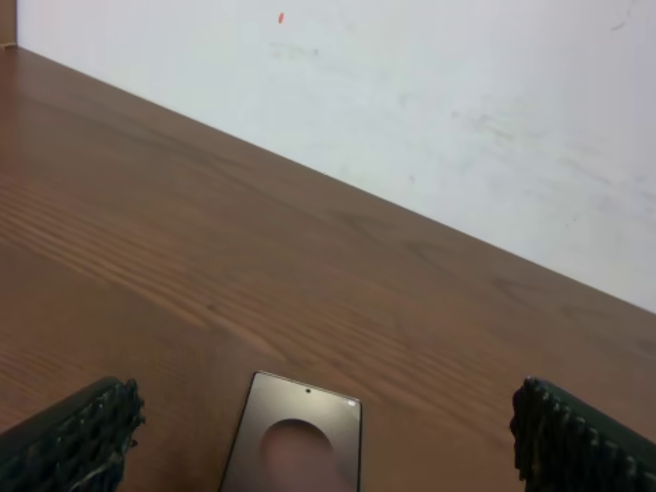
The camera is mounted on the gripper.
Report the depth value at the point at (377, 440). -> about 29.1 cm
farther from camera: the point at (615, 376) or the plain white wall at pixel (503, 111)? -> the plain white wall at pixel (503, 111)
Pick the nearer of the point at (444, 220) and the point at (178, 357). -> the point at (178, 357)
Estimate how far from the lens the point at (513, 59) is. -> about 51.4 cm
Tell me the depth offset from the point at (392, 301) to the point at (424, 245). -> about 11.6 cm
